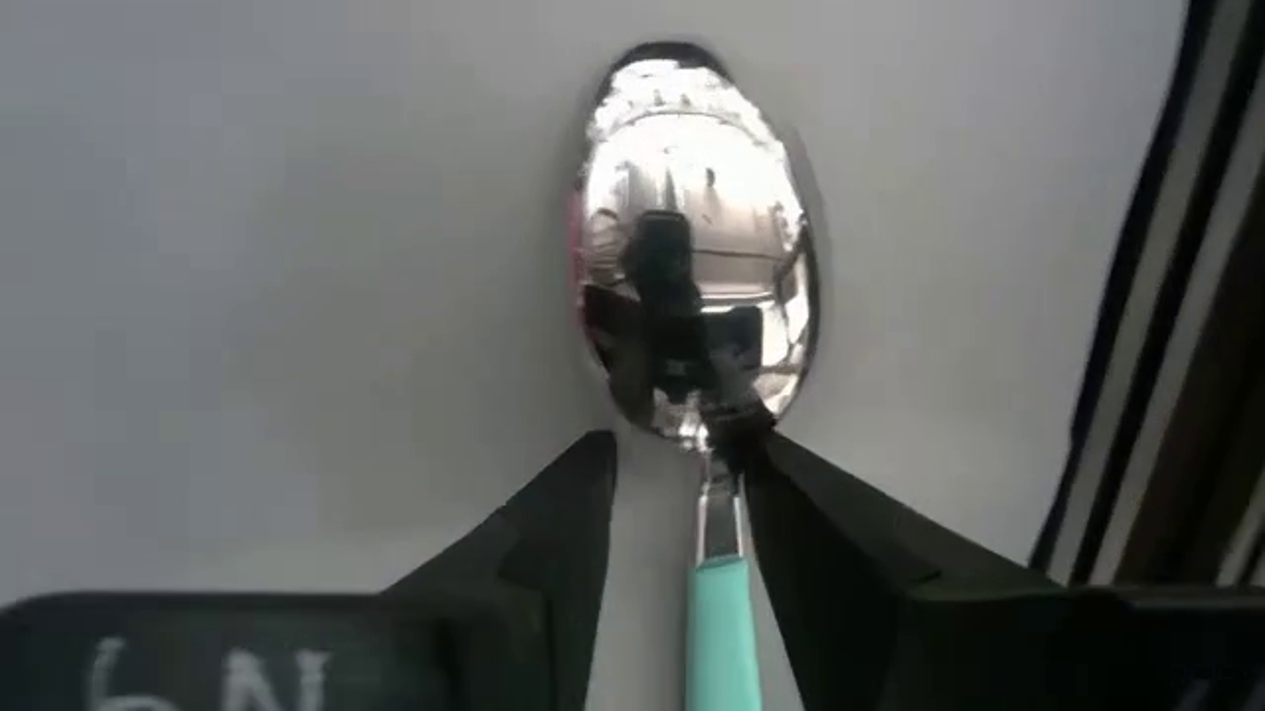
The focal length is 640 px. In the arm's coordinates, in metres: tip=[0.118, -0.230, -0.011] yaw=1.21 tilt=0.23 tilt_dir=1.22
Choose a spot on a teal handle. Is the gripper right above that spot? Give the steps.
Teal handle: at (722, 678)
Where the gripper would land: (689, 457)
Error right in the picture ≈ 0.004 m
Error up in the picture ≈ -0.039 m
Picture right, in the arm's axes = (cos(yaw), sin(yaw)) = (cos(1.21), sin(1.21)) = (0.353, 0.936)
Picture up, in the arm's axes = (-sin(yaw), cos(yaw)) = (-0.936, 0.353)
Move = error right * picture right + error up * picture up = 0.004 * (0.353, 0.936) + (-0.039) * (-0.936, 0.353) = (0.038, -0.010) m
Goal = tip + move = (0.118, -0.230) + (0.038, -0.010) = (0.156, -0.240) m
Length of the move = sqrt(0.038^2 + (-0.010)^2) = 0.039 m
Lined up (within 0.02 m)? 0.039 >= 0.02, so no
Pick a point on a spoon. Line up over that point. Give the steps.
Spoon: at (692, 236)
Where the gripper would land: (689, 457)
Error right in the picture ≈ -0.004 m
Error up in the picture ≈ 0.040 m
Picture right, in the arm's axes = (cos(yaw), sin(yaw)) = (cos(1.21), sin(1.21)) = (0.353, 0.936)
Picture up, in the arm's axes = (-sin(yaw), cos(yaw)) = (-0.936, 0.353)
Move = error right * picture right + error up * picture up = -0.004 * (0.353, 0.936) + 0.040 * (-0.936, 0.353) = (-0.039, 0.010) m
Goal = tip + move = (0.118, -0.230) + (-0.039, 0.010) = (0.079, -0.220) m
Length of the move = sqrt((-0.039)^2 + 0.010^2) = 0.040 m
Lined up to begin with (within 0.02 m)? 0.040 >= 0.02, so no
